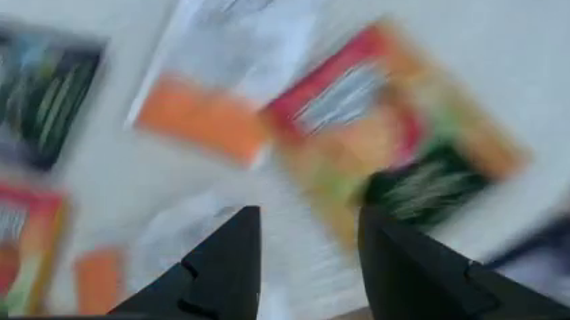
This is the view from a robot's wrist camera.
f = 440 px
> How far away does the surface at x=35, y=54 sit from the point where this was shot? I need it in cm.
21.1 cm
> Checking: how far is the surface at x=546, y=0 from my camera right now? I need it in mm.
160 mm
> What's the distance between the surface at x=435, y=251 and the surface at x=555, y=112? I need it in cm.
10.1 cm
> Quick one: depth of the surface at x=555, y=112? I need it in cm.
15.0 cm
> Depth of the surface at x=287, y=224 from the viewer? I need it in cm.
16.0 cm
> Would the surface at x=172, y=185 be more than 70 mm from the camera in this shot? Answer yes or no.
yes
